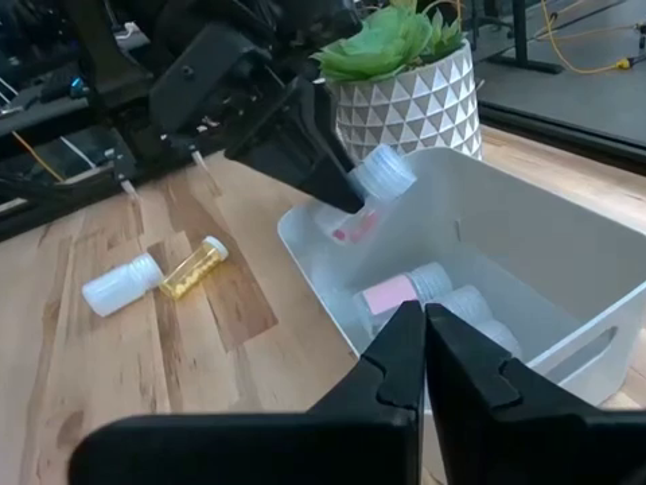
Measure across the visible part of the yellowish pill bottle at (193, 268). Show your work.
True size ≈ 6.5 cm
Edges: (167, 294), (221, 242)
Apparent size = √((221 - 167)² + (294 - 242)²) = 75 px
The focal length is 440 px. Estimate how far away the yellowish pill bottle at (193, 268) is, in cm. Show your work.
Depth = focal length × true size / apparent size = 440 × 6.5 / 75 = 38.1 cm
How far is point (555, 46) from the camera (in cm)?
362.9
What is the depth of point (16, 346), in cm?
38.3
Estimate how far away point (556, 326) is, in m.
0.268
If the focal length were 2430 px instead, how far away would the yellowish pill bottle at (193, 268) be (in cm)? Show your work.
Depth = focal length × true size / apparent size = 2430 × 6.5 / 75 = 210.6 cm
